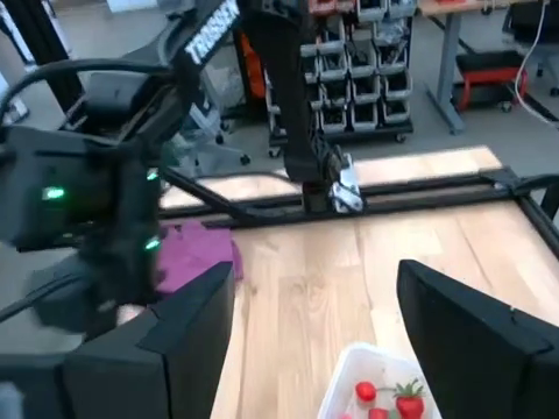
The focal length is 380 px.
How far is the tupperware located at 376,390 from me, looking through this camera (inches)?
18.7 in
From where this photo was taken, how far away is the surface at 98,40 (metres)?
4.828 m
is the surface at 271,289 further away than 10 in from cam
yes
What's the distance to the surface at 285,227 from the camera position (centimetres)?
74.0 cm
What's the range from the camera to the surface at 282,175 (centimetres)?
86.4 cm
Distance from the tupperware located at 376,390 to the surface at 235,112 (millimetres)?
2518 mm
